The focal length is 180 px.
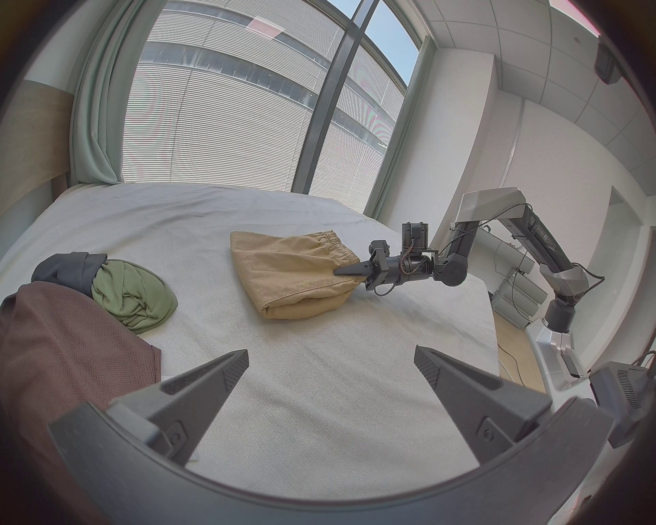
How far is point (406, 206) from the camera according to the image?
1912 millimetres

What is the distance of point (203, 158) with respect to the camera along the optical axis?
86.2 centimetres

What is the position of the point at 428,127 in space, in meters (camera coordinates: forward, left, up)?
(1.520, -1.143, 1.532)

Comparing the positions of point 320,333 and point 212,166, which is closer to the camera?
point 320,333

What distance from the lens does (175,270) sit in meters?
0.25

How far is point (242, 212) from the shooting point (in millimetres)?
600

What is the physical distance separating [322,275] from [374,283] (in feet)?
0.36

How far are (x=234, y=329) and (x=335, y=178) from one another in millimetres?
1664

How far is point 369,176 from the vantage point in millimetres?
1842

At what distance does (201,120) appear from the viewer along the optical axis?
0.72 m

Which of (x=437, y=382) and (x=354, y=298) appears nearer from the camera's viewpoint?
(x=437, y=382)

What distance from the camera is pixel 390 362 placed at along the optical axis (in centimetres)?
24.6

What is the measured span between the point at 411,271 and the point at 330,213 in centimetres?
75.8

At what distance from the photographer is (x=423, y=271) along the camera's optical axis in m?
0.35

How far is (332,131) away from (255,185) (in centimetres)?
80.5

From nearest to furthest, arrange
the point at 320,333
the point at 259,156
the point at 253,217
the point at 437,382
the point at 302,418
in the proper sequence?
the point at 437,382 < the point at 302,418 < the point at 320,333 < the point at 253,217 < the point at 259,156

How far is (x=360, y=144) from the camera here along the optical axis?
5.046ft

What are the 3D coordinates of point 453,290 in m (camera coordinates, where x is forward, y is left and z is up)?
(0.580, -0.475, -0.104)

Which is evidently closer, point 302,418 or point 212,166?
point 302,418

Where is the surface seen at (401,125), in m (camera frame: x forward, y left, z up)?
(1.569, -0.817, 1.529)

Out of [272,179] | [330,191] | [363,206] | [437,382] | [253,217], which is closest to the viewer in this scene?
[437,382]

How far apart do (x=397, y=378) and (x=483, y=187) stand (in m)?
2.64

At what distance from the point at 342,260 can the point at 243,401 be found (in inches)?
11.52
